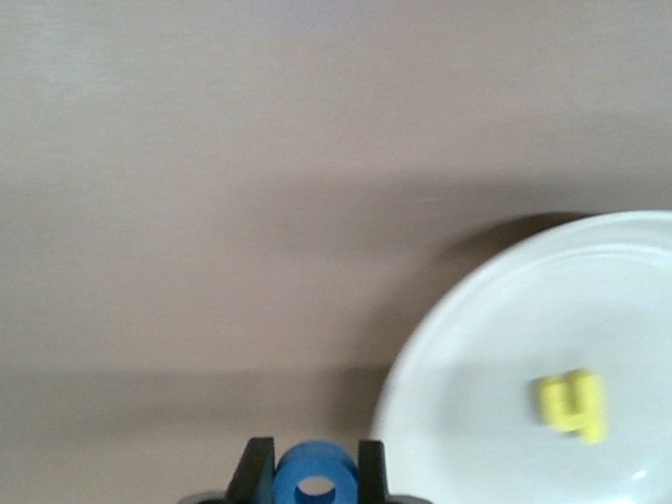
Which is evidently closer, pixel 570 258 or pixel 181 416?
pixel 570 258

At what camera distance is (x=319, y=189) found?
0.715 feet

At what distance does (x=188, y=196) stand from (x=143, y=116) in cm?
3.3

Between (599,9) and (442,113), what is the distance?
0.232ft

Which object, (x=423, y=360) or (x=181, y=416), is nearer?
(x=423, y=360)

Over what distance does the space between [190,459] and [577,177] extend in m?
0.205

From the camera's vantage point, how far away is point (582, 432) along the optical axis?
9.20 inches

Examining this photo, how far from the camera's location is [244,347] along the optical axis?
0.231 m

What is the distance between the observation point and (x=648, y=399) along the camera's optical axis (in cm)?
23.7

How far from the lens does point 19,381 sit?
0.759 feet

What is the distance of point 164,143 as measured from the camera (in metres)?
0.212

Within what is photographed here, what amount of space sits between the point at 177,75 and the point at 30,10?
0.180ft

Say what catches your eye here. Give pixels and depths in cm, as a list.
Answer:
- beige plate (662, 315): 22.7 cm

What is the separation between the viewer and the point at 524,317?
224 mm

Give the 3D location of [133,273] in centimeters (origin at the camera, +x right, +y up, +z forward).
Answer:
(-8.1, -0.9, 22.3)

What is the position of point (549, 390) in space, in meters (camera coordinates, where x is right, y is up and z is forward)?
(0.092, -0.059, 0.229)

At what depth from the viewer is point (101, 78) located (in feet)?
0.678
